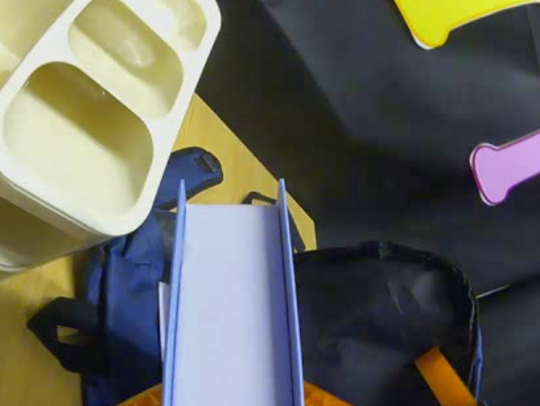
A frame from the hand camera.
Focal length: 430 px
Depth reading at the open schoolbag at column 379, row 328? Tell me briefly. -> The range from the camera to the open schoolbag at column 379, row 328 is 30.4 cm.
How much further away from here is point column 217, row 126 than point column 324, row 24? Tell me briefly. -> Measured from the camera, point column 217, row 126 sits behind point column 324, row 24 by 12.6 cm.
How far into the scene is point column 351, row 136, counting from the camera? Tell me briefly. -> Point column 351, row 136 is at a depth of 65.6 cm.
